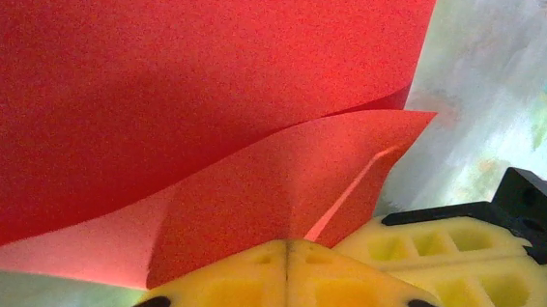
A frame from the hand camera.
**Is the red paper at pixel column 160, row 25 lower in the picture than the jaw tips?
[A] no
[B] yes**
A

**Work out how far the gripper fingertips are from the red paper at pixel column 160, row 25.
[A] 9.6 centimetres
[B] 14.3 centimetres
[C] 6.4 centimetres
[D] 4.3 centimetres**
C

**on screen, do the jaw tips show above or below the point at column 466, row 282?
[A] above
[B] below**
A

